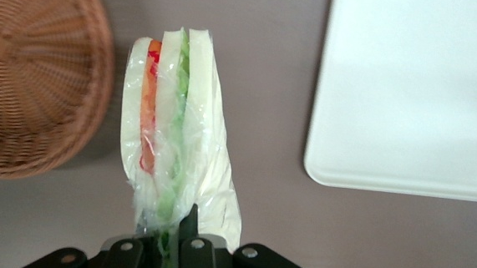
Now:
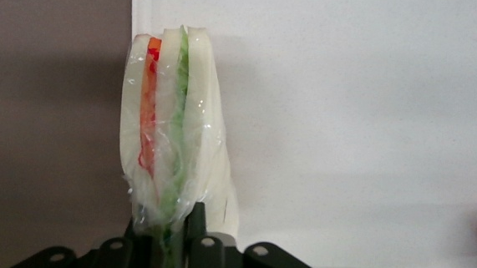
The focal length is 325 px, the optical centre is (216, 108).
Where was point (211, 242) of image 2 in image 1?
on the gripper
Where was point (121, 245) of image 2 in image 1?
on the gripper
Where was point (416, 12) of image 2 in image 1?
out of view
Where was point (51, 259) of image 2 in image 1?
on the gripper
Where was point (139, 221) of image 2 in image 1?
on the gripper
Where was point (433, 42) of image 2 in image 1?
out of view
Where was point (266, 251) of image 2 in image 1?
on the gripper
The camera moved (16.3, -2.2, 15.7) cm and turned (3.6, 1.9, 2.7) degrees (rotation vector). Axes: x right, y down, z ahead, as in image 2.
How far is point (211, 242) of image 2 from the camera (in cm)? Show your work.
In image 1: it moves with the camera, so can't triangulate
Depth by eye ≈ 11.6 cm
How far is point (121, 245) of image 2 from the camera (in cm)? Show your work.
In image 1: it moves with the camera, so can't triangulate
Depth by eye ≈ 11.7 cm
